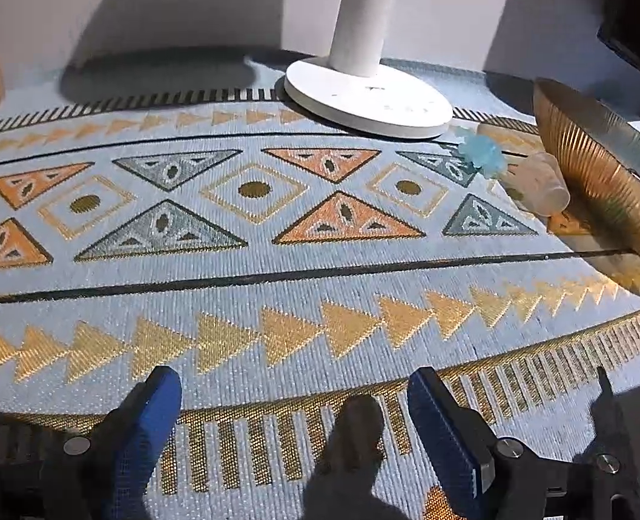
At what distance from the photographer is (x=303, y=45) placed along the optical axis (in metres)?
0.36

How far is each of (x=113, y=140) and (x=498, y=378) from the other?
0.27 meters

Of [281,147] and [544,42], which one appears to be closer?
[281,147]

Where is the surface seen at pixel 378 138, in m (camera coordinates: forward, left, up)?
(0.276, -0.046, 0.094)

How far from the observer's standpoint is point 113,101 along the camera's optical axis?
0.865ft

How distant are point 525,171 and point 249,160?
20.5cm

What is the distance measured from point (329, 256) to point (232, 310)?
2.20 inches

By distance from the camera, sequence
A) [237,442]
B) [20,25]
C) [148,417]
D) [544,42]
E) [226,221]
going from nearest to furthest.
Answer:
1. [148,417]
2. [237,442]
3. [226,221]
4. [20,25]
5. [544,42]

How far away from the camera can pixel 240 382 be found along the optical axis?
0.13 meters

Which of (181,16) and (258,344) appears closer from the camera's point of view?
(258,344)

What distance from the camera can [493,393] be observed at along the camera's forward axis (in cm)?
14.3

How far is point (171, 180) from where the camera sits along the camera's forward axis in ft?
0.66

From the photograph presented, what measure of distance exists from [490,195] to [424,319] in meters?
0.14

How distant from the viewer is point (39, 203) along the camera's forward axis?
17.2cm

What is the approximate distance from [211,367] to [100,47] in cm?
36.7

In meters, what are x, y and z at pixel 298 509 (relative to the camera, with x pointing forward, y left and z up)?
(0.101, 0.006, -0.081)

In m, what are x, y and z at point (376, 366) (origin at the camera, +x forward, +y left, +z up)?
(0.144, -0.023, -0.042)

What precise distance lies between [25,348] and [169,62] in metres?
0.32

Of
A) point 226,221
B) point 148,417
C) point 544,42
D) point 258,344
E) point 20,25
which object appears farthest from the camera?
point 544,42

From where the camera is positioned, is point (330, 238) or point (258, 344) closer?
point (258, 344)

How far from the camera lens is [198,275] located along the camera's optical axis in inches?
6.26

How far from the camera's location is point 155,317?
0.14m

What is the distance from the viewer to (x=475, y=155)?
0.27m
